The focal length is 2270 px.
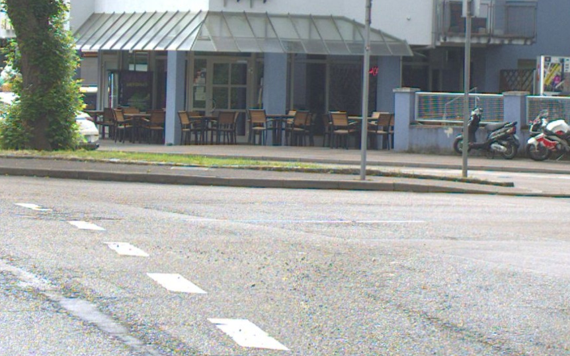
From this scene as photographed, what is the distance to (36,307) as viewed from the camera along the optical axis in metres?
14.2

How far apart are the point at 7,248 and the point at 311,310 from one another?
4.85 metres

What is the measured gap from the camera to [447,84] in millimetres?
61940

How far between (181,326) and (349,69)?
46.9 m

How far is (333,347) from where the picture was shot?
12.6 meters

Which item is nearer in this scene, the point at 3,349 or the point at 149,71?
the point at 3,349

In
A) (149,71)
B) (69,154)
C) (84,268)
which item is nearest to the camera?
(84,268)

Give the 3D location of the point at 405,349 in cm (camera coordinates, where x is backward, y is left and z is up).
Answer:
(-1283, -68, -96)

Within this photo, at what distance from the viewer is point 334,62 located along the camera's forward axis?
60291 millimetres

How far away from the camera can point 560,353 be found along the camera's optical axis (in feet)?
42.3

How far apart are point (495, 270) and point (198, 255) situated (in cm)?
245

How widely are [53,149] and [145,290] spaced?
23230mm

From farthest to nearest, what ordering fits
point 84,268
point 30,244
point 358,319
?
point 30,244
point 84,268
point 358,319

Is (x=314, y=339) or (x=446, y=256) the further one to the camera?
(x=446, y=256)

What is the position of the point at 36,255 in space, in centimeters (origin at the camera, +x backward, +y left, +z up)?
(-1814, 199, -62)

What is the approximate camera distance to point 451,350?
506 inches

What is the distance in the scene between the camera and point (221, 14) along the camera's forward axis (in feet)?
186

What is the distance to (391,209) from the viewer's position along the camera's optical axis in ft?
91.3

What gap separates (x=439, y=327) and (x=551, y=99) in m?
36.8

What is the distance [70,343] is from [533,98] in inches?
1526

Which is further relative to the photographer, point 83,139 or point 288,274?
point 83,139

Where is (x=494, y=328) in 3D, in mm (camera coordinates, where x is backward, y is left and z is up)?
(-14155, -1293, -926)

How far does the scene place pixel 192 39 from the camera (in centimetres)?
5633
